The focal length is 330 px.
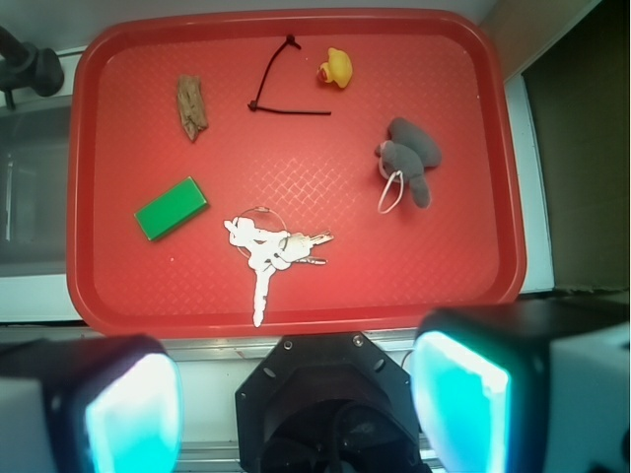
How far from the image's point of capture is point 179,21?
31.6cm

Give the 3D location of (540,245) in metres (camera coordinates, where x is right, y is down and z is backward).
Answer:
(0.257, 0.005, -0.332)

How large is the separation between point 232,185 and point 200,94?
0.336 feet

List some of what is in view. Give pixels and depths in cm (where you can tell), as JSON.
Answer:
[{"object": "black zip tie", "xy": [261, 87]}, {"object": "yellow duck", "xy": [336, 68], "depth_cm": 31.7}, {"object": "ring", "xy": [271, 248]}, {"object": "green block", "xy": [171, 208], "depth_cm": 31.3}, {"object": "red tray", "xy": [463, 246], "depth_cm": 31.8}, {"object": "grey plush animal", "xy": [407, 158], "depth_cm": 30.3}]

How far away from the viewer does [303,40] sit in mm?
333

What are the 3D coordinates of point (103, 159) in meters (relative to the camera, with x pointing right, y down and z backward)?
(-0.201, -0.084, -0.322)

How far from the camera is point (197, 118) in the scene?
0.321 m

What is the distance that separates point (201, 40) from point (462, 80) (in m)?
0.280

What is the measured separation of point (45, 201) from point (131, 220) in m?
0.115

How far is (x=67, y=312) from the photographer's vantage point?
0.326 metres

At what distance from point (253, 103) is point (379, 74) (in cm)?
13.4

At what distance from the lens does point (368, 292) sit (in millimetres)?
313

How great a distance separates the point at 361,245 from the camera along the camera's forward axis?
317 mm

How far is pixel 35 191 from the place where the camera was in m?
0.338

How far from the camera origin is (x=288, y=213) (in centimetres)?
31.8
